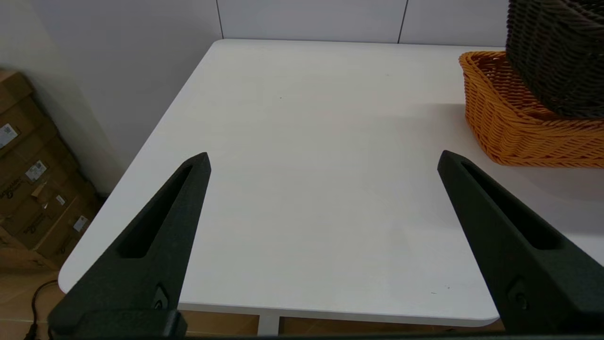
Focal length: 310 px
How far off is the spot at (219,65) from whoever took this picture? around 589 millimetres
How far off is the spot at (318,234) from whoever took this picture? around 324 millimetres
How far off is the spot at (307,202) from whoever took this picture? around 355 millimetres
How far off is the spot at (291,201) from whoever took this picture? around 354 millimetres
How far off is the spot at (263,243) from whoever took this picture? around 314 millimetres
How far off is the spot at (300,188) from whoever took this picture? around 371 millimetres
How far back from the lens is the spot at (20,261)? around 932 millimetres
